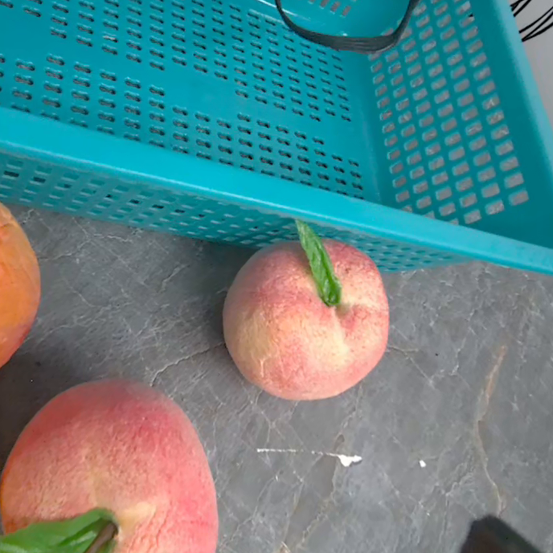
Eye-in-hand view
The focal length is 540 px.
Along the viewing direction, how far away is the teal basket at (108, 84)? 31.3 centimeters
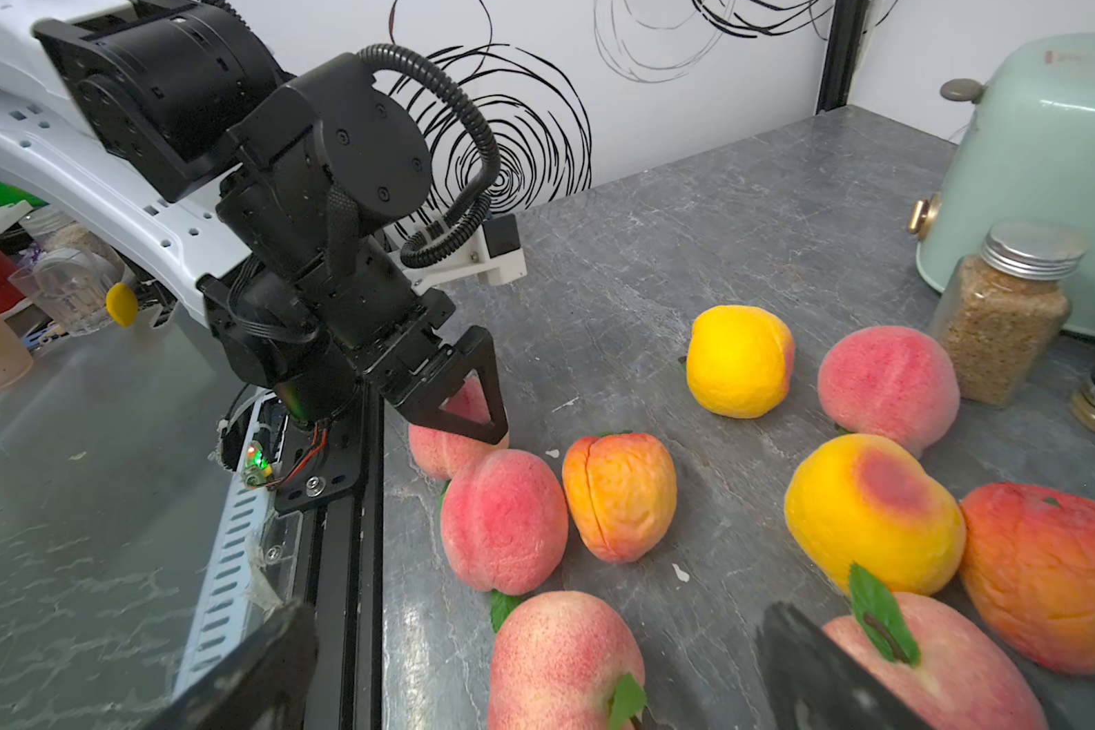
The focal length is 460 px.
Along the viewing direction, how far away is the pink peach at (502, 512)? 25.7 centimeters
